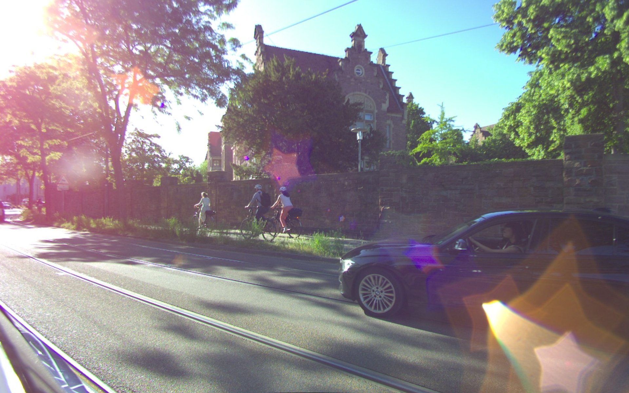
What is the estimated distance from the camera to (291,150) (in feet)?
69.0

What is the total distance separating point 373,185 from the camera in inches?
429

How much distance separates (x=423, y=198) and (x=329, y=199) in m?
3.47

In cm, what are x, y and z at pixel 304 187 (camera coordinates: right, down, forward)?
(-19, -28, 1276)

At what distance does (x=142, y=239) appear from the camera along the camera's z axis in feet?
43.6

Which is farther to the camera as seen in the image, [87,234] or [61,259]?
[87,234]

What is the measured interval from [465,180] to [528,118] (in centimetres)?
807

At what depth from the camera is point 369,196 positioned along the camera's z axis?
433 inches

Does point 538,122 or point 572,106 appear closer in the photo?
point 572,106

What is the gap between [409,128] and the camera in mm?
76210

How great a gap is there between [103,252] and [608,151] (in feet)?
45.5

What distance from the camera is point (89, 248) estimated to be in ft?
36.7

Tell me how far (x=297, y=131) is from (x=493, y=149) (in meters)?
66.5

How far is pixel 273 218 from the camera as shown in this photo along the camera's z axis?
1114 centimetres

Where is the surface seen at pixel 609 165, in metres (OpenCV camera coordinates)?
(6.66, -0.65, 7.27)

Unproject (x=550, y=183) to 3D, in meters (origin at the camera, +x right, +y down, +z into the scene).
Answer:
(5.87, -0.27, 7.96)

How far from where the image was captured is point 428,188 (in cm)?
978

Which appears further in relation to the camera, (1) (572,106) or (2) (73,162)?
(2) (73,162)

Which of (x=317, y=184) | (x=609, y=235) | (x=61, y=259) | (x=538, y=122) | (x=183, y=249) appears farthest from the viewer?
(x=538, y=122)

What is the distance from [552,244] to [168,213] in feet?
61.5

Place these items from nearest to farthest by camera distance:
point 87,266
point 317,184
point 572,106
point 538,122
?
point 87,266
point 317,184
point 572,106
point 538,122

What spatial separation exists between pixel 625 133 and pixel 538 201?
9.73 m

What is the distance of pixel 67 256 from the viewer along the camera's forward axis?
9.38 metres
